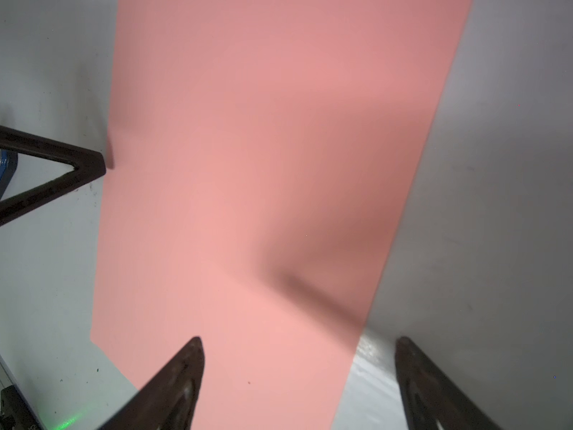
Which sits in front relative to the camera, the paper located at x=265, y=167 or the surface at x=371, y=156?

The surface at x=371, y=156

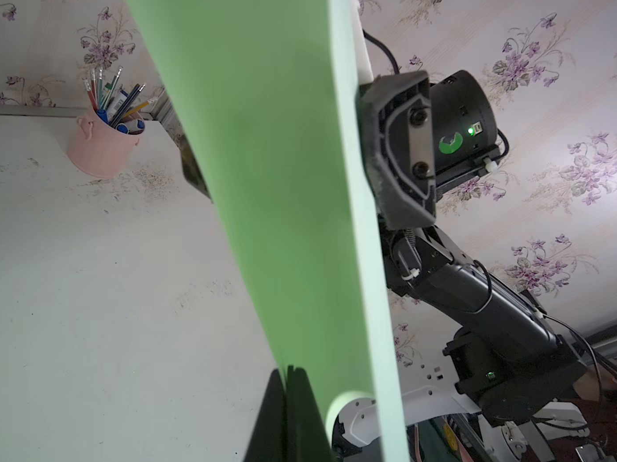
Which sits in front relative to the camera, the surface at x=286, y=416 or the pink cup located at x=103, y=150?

The surface at x=286, y=416

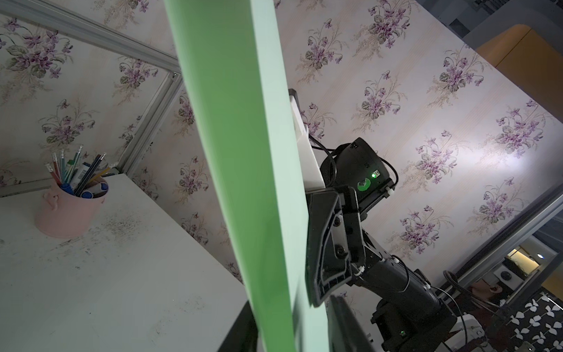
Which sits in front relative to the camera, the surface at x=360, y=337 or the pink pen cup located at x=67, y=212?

The surface at x=360, y=337

